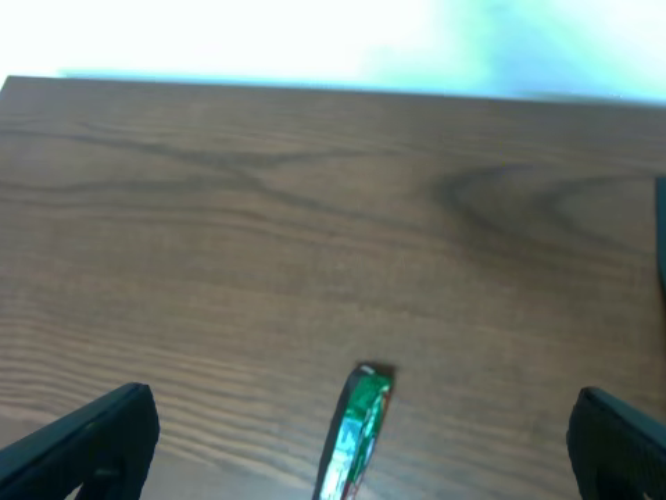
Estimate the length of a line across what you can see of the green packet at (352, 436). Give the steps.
True span ≈ 3.3 cm
Edge pixels: (330, 429), (374, 443)
Span in pixels = √((374 - 330)² + (443 - 429)²) = 46 px
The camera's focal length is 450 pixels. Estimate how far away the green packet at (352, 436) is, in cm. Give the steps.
Depth = focal length · true span / span in pixels = 450 · 3.3 / 46 = 32.3 cm
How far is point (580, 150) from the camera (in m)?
0.388
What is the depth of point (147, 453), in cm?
9.3
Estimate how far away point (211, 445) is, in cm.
35.6
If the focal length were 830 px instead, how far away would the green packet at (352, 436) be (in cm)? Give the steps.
Depth = focal length · true span / span in pixels = 830 · 3.3 / 46 = 59.5 cm
